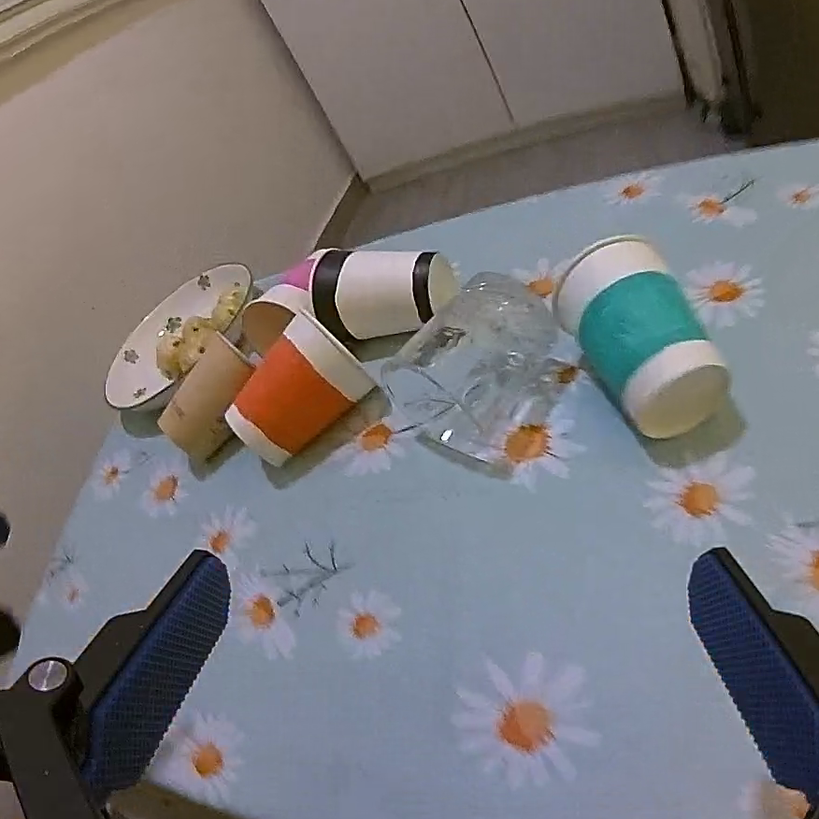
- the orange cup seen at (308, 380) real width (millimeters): 62
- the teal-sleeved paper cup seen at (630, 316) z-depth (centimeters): 27.0
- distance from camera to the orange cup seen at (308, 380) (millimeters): 359
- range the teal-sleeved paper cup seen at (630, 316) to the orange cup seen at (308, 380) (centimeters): 20.2
